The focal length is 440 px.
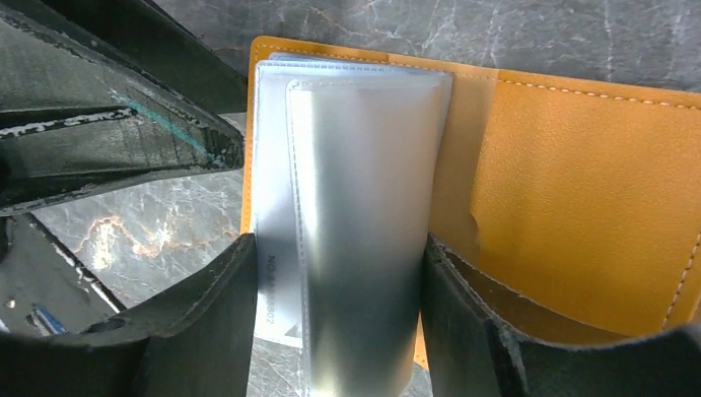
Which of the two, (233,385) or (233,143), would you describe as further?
(233,143)

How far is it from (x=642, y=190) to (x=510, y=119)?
0.123 ft

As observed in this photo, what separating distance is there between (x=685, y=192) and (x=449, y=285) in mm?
63

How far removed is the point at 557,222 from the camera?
0.122 meters

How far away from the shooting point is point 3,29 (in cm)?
10.8

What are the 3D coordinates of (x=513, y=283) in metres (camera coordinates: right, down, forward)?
(0.049, 0.025, 0.131)

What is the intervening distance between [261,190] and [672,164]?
110 mm

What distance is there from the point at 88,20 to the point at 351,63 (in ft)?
0.347

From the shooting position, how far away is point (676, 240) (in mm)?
109

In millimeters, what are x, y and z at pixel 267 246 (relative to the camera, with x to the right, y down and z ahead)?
(-26, 15, 136)

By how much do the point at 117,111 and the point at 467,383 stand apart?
0.116m

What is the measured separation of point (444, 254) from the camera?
12.2 cm

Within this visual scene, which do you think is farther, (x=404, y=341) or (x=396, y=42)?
(x=396, y=42)

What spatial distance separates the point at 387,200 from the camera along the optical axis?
0.111 m

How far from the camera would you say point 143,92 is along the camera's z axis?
123 mm

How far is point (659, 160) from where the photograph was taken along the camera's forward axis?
0.108 metres

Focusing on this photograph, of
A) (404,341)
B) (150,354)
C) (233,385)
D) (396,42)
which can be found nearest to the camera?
(150,354)

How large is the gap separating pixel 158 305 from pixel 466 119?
9.6 cm

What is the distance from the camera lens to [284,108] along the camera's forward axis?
127mm

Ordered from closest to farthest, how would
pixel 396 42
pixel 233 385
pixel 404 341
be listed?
pixel 233 385 < pixel 404 341 < pixel 396 42

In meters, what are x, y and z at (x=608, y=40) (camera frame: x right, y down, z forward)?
(0.069, -0.043, 0.117)

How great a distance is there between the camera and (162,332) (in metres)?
0.070
